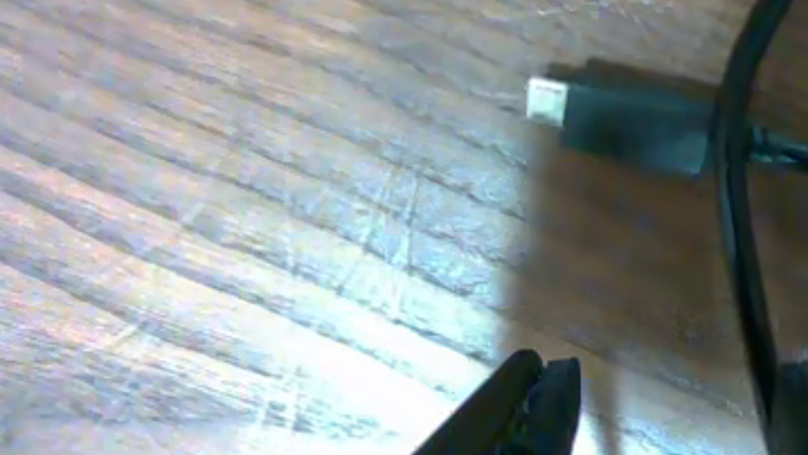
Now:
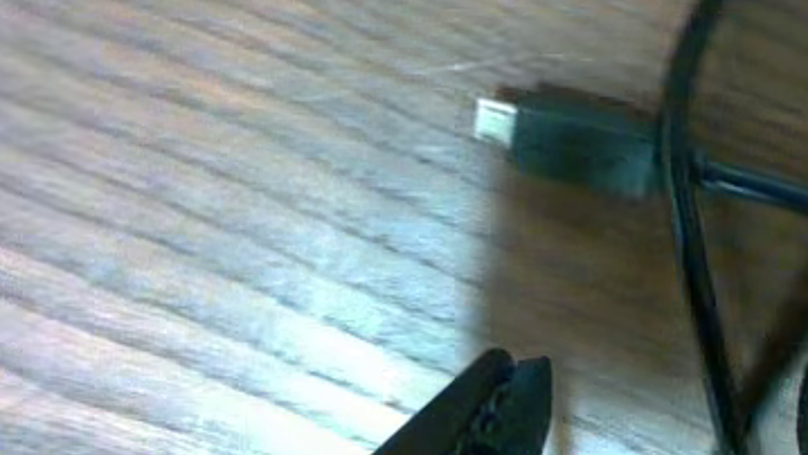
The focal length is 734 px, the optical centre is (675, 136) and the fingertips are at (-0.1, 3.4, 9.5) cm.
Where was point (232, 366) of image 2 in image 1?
[319, 312]
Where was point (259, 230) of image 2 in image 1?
[345, 178]
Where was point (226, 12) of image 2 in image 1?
out of view
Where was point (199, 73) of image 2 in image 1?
[286, 18]
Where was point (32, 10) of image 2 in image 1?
out of view
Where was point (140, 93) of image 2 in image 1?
[229, 38]
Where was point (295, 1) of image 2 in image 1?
out of view
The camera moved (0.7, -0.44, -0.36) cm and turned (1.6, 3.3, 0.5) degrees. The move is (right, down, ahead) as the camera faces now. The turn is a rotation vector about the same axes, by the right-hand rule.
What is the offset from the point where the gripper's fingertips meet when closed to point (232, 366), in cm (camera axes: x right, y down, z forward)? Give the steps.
Same point in image 1: (319, 312)
Lens distortion: small
With the camera's turn undone = (319, 312) rotated by (-1.6, -3.3, -0.5) degrees = (264, 343)
Shift in x = 264 - 232 = 32 px
Pixels from centre = 264 - 675 = -411 px
Depth = (focal length · move right - pixels from centre · move ahead) / shift = (734 · 0.7 - (-411) · (-0.36)) / 32 = (513.8 - 147.96) / 32 = 365.84 / 32 = 11.4 cm
Right of the camera = (x - centre x) · depth / focal length = (232 - 675) · 11.4 / 734 = -6.9 cm
Down from the camera = (y - centre y) · depth / focal length = (366 - 136) · 11.4 / 734 = 3.6 cm
Offset = (right, down, depth) - fingertips = (-6.9, 3.6, 11.4) - (-0.1, 3.4, 9.5) = (-6.8, 0.2, 1.9) cm
Between the fingers? no
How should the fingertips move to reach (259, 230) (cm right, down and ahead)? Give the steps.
Same point in image 1: (345, 178)
Lens distortion: small
With the camera's turn undone = (345, 178) rotated by (-1.6, -3.3, -0.5) degrees = (292, 203)
Shift in x = 292 - 259 = 33 px
Pixels from centre = 292 - 675 = -383 px
Depth = (focal length · move right - pixels from centre · move ahead) / shift = (734 · 0.7 - (-383) · (-0.36)) / 33 = (513.8 - 137.88) / 33 = 375.92 / 33 = 11.4 cm
Right of the camera = (x - centre x) · depth / focal length = (259 - 675) · 11.4 / 734 = -6.5 cm
Down from the camera = (y - centre y) · depth / focal length = (230 - 136) · 11.4 / 734 = 1.5 cm
Offset = (right, down, depth) - fingertips = (-6.5, 1.5, 11.4) - (-0.1, 3.4, 9.5) = (-6.4, -1.9, 1.9) cm
Between the fingers? no
